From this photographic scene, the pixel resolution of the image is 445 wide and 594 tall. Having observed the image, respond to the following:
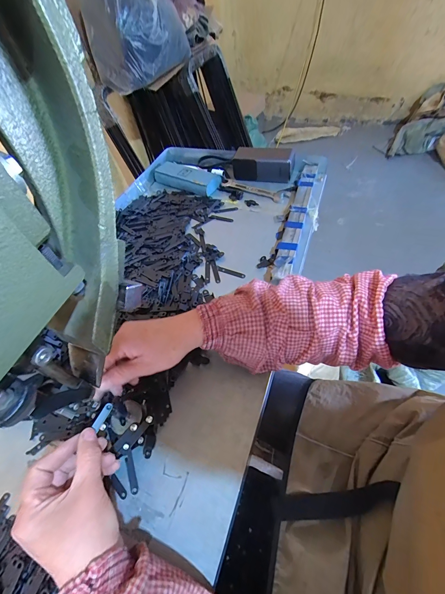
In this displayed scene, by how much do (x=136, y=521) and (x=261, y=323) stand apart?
0.807ft

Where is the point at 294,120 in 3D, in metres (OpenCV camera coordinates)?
(0.622, -1.526, 2.418)

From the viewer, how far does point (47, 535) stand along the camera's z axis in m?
0.22

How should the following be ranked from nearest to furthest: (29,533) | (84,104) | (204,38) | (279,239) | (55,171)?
(84,104) → (55,171) → (29,533) → (279,239) → (204,38)

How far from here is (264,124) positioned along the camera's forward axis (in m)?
2.44

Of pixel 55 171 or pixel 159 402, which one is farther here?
pixel 159 402

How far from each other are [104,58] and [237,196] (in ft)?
3.19

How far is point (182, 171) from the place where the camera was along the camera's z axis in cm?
64.3

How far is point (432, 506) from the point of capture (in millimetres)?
227

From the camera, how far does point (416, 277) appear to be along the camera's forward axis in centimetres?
31.3

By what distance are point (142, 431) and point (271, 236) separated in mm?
385

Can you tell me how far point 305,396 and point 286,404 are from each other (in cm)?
4.2

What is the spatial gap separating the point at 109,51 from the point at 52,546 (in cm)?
140.8

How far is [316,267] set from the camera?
1.70 meters

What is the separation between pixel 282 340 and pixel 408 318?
0.431 feet

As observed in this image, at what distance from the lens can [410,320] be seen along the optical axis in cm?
28.6

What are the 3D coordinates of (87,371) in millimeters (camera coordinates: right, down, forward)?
(-124, 68, 257)

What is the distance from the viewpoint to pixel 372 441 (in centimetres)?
45.5

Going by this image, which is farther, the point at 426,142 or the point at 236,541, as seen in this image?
the point at 426,142

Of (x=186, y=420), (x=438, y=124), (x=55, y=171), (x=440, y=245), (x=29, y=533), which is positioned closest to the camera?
(x=55, y=171)

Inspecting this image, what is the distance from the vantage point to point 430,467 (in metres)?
0.24

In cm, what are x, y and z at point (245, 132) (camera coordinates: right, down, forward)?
(13.6, -95.0, 161.7)

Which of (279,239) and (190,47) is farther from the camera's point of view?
(190,47)
